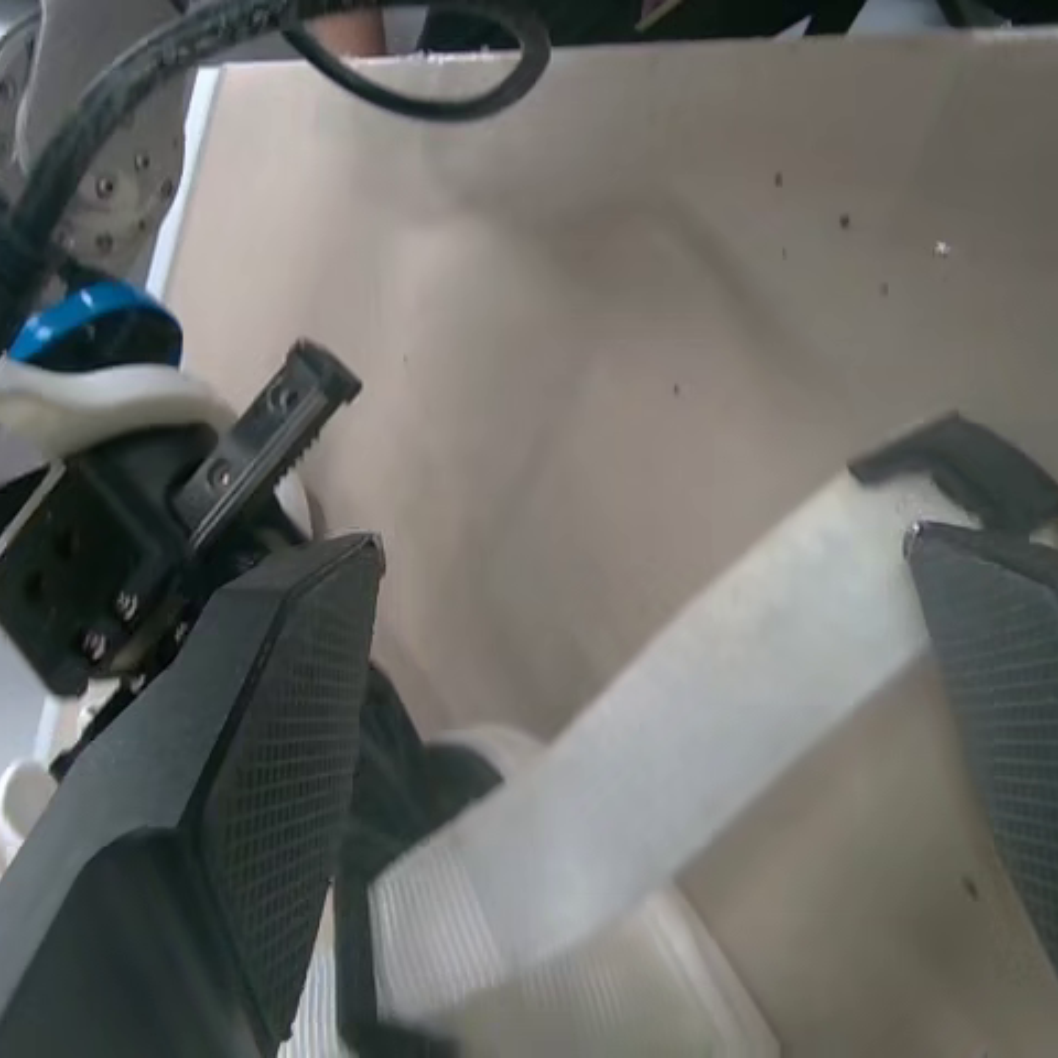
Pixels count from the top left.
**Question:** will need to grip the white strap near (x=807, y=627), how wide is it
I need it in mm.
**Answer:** ~26 mm

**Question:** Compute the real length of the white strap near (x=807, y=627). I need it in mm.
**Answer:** ~97 mm

